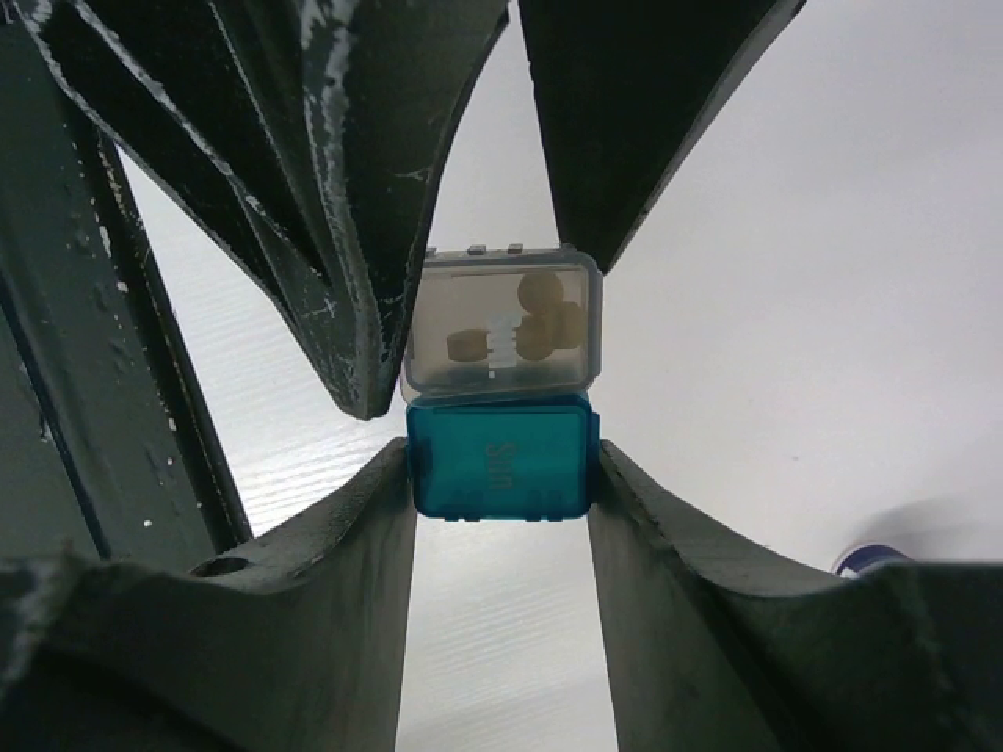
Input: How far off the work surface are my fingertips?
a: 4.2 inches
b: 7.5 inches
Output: b: 7.5 inches
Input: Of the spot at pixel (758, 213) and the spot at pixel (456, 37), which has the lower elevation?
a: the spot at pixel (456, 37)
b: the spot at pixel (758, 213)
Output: b: the spot at pixel (758, 213)
